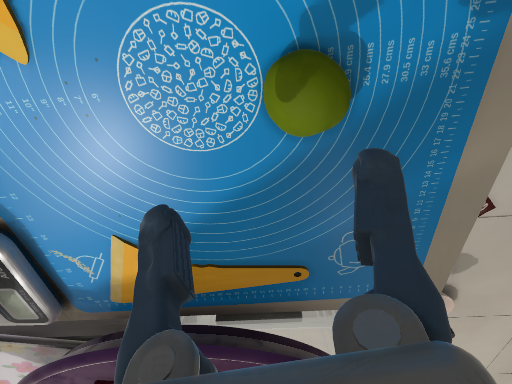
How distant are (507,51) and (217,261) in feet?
0.942

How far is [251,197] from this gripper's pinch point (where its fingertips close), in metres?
0.134

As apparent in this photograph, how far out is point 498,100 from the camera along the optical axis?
205mm

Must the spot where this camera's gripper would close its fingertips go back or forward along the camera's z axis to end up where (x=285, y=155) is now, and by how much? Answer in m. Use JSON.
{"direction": "forward", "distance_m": 0.108}

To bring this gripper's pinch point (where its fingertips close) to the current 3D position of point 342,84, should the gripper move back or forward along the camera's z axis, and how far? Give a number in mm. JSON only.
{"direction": "forward", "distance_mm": 48}

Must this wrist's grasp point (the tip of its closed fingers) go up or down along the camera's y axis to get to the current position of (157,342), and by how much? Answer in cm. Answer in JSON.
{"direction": "down", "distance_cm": 3.5}

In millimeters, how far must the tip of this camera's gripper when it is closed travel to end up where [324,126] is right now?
82

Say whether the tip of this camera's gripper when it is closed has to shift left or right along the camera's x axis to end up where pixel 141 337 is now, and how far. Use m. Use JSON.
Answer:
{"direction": "left", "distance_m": 0.034}

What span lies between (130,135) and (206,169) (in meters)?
0.063

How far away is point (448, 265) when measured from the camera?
1.013ft

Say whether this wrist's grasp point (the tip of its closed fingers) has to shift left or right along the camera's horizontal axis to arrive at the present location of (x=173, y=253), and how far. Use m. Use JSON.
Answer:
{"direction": "left", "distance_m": 0.032}

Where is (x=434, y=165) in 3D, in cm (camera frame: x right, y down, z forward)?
(14.6, -2.2, 23.6)

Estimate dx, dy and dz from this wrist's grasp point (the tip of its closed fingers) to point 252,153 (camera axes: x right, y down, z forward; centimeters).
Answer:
(-0.6, -3.3, 10.8)

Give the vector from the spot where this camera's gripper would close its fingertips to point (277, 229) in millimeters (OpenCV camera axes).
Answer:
(17, 33, 156)

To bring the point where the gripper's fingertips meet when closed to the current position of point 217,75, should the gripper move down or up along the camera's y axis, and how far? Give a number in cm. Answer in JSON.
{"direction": "up", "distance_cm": 8.1}

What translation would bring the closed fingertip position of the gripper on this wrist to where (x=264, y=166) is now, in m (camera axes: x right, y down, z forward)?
(0.003, -0.024, 0.115)

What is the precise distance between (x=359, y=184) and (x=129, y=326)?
0.083 m

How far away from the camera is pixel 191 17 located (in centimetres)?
17.6

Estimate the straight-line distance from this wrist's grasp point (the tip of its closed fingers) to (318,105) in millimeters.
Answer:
76

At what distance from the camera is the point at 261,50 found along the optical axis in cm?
18.7
